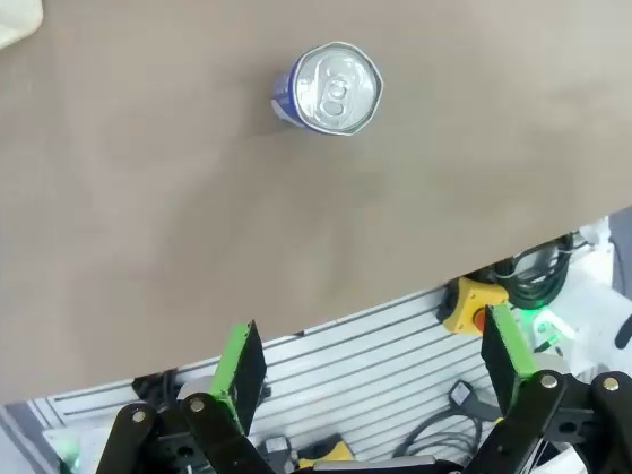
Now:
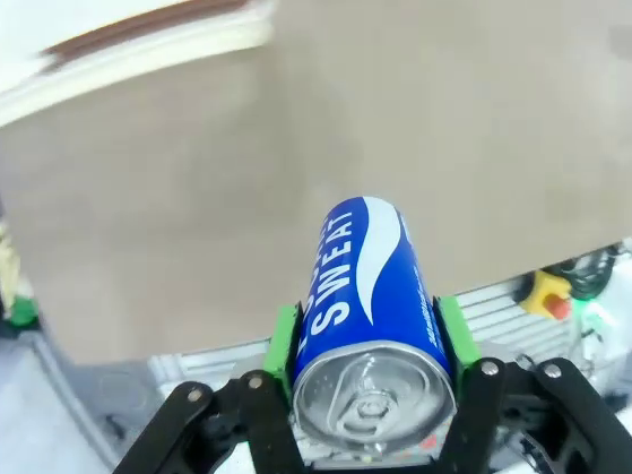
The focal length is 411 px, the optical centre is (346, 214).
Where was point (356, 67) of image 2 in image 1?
[133, 37]
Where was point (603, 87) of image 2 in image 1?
[511, 24]
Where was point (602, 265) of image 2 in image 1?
[553, 263]
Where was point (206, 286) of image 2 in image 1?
[17, 326]
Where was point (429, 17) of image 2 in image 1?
out of view
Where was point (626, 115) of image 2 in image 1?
[554, 62]
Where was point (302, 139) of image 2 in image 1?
[77, 140]
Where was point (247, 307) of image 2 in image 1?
[62, 350]
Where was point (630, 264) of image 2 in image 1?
[590, 258]
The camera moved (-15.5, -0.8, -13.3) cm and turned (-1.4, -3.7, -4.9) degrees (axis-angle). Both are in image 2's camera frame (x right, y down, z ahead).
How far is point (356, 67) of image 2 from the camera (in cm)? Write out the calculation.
Same point in image 1: (133, 37)
Lens distortion: too large to triangulate
Depth ≈ 42.4 cm
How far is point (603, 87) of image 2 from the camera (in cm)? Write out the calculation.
Same point in image 1: (511, 24)
Lens distortion: too large to triangulate
Depth ≈ 48.6 cm
